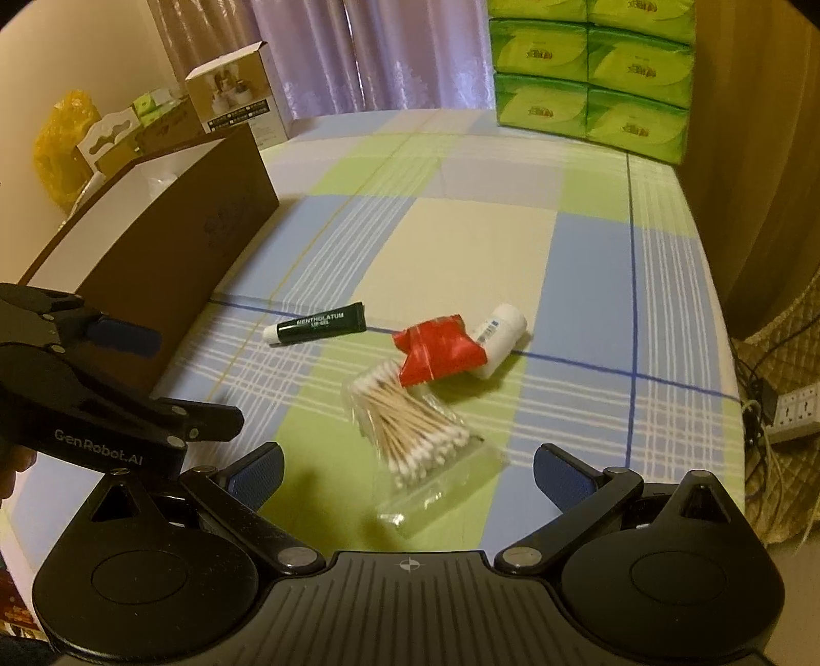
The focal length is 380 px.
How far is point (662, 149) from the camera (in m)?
0.349
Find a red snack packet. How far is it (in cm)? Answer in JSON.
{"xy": [439, 348], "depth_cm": 22.6}
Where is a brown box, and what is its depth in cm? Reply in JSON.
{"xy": [149, 262], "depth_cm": 26.6}
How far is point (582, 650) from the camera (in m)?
0.035
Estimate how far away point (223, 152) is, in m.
0.316
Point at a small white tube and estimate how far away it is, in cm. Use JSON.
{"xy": [505, 327], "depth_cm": 23.9}
